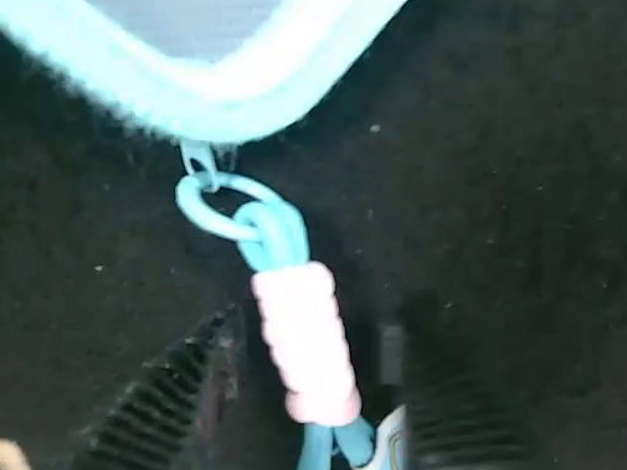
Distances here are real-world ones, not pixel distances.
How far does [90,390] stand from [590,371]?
5.10 inches

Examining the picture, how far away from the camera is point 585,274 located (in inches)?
5.59

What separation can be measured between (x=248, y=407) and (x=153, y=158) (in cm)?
6.8

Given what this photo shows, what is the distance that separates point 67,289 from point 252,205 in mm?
47

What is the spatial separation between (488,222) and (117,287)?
0.289ft

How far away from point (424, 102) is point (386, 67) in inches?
0.44

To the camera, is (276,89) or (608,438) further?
(608,438)

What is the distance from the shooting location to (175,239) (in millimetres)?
126

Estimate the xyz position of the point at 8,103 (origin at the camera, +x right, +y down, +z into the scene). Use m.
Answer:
(-0.062, -0.027, 0.114)

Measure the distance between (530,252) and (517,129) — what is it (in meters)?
0.03

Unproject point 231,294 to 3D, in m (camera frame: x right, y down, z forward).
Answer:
(-0.019, 0.014, 0.132)

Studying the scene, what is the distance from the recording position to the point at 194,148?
12.1cm

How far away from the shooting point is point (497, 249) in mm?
137

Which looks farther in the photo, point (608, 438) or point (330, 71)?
point (608, 438)

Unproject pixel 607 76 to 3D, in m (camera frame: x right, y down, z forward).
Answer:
(0.065, -0.035, 0.127)

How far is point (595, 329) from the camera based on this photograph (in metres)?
0.15

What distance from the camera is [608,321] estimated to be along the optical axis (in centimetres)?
14.7

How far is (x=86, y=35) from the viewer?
110 mm

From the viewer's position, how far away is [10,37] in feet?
0.36

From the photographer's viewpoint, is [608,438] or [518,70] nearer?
[518,70]

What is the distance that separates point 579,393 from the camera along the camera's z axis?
153 millimetres
